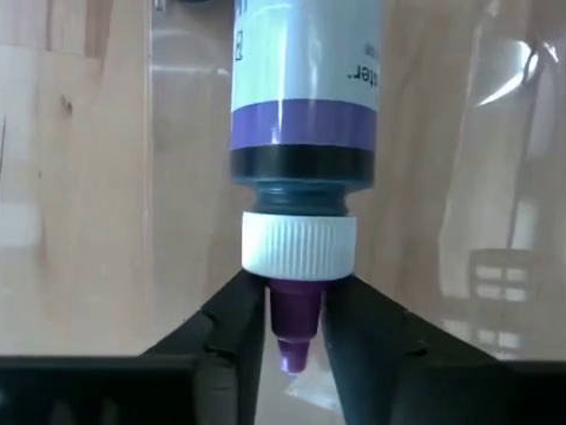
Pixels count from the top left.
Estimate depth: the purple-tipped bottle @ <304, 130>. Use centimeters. 8.2 centimeters
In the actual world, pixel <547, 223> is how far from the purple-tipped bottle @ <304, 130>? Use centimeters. 9.1 centimeters
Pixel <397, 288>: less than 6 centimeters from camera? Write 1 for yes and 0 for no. 0
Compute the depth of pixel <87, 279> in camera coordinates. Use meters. 0.107 meters
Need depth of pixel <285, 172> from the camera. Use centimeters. 8.4 centimeters
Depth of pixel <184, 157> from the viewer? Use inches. 4.4 inches
